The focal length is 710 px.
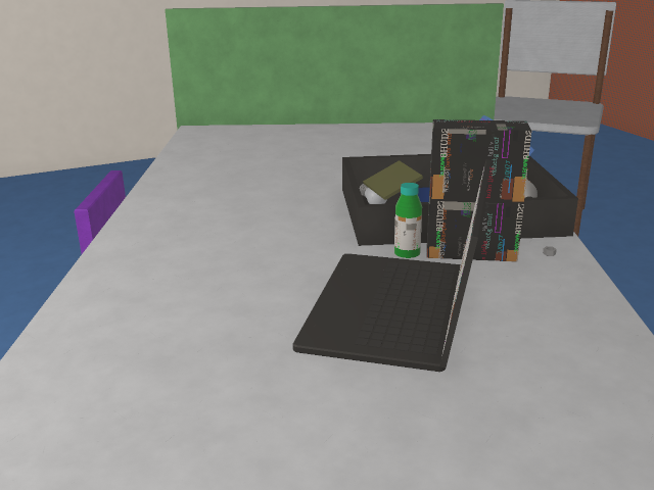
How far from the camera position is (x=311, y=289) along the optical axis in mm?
1143

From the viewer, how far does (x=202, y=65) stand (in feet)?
6.620

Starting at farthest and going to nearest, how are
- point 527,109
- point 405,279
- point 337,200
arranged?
point 527,109 > point 337,200 > point 405,279

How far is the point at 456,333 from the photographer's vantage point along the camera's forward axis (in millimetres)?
1016

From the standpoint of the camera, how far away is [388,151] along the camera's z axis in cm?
182.3

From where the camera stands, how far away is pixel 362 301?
1.079 metres

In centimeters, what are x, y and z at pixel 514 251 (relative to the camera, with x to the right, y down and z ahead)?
(32.1, 1.1, 121.7)

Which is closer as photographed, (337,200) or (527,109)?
(337,200)

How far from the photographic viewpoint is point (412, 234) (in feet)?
4.022

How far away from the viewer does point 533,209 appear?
1.292 metres

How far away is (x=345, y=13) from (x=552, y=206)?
0.943m

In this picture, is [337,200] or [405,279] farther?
[337,200]

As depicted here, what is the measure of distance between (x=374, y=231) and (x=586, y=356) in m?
0.455

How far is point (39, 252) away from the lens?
2.745 meters

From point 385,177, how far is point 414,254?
0.260m

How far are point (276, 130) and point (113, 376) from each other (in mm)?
1216

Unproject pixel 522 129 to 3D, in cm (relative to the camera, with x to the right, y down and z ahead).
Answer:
(31.3, -18.5, 113.8)

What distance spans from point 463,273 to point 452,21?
1.290 m

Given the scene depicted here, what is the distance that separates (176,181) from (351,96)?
0.651 metres

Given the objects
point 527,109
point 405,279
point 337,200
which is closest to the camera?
point 405,279

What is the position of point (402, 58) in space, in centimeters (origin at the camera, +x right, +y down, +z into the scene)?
(21.2, -52.6, 200.3)

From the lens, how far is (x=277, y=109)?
206.7 centimetres
